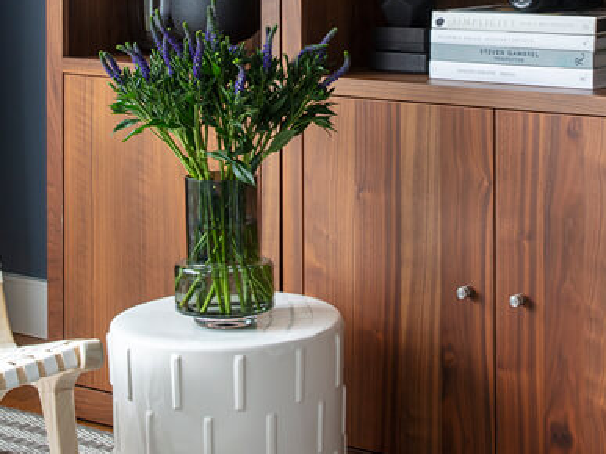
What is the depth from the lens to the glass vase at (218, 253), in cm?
234.4
